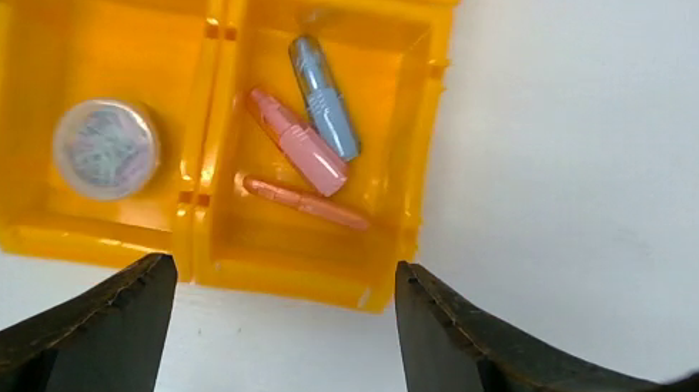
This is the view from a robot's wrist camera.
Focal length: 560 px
[INFO] the blue-capped bottle at (x=330, y=120) depth along approach from fingertips: 7.3 inches
[INFO] the blue-capped bottle at (x=330, y=120) lateral position vs fingertips: right by 0.8 inches
